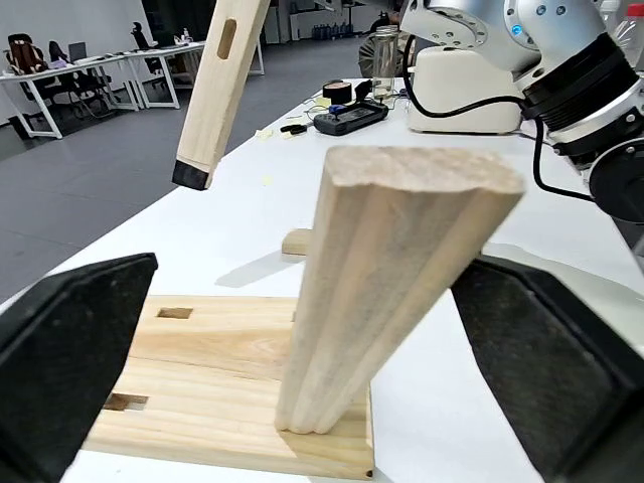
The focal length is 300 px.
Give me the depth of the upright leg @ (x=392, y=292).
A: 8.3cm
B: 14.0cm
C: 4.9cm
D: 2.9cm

A

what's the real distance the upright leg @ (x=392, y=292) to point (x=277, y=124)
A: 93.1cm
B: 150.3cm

A

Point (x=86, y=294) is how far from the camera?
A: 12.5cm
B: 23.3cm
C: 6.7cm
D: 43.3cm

C

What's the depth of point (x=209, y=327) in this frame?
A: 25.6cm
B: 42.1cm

A

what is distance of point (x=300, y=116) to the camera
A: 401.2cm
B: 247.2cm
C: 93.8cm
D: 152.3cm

C

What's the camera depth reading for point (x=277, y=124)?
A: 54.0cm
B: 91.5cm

B

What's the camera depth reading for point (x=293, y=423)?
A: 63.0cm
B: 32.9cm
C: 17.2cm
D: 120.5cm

C

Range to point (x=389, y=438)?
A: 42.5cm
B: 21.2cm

B

